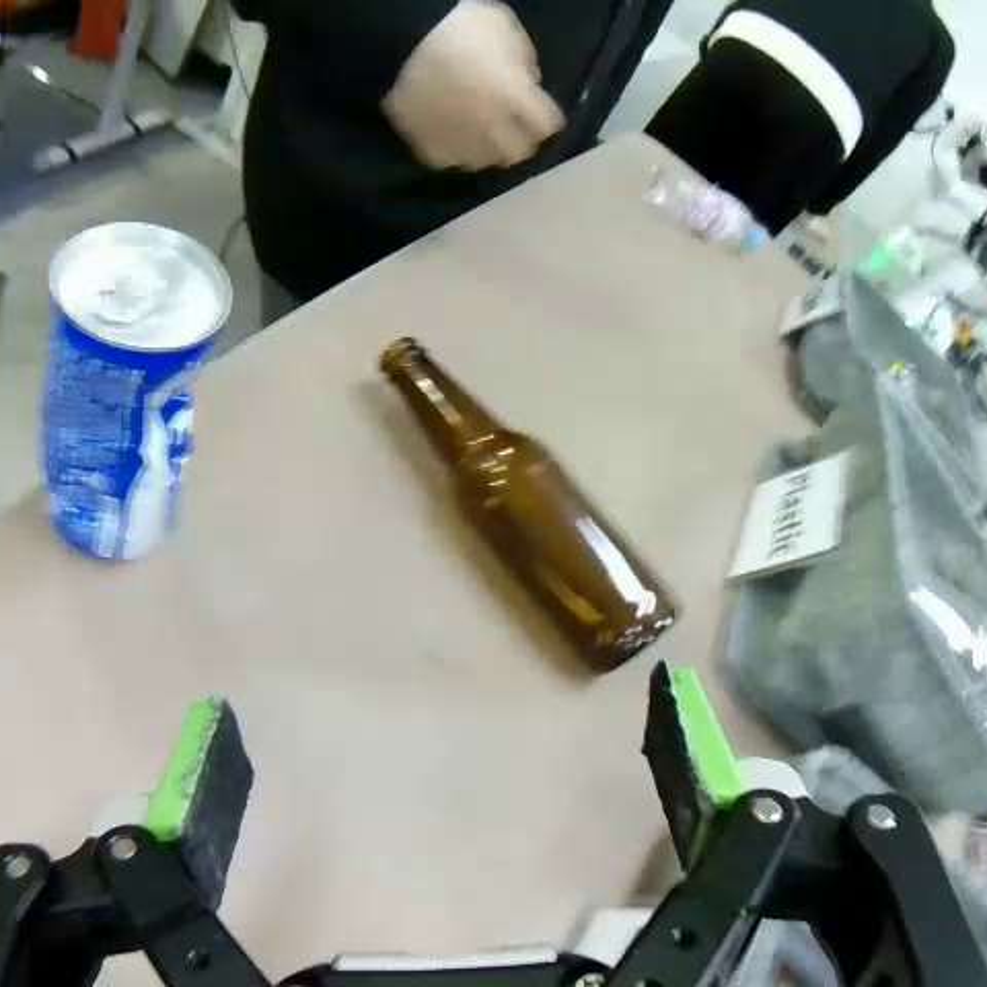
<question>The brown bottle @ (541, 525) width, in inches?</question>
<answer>Around 1.9 in across.</answer>
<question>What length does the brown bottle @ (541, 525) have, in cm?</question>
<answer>Best guess, 18.8 cm.</answer>
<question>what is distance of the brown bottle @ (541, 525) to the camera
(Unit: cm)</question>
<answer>Around 33.2 cm.</answer>
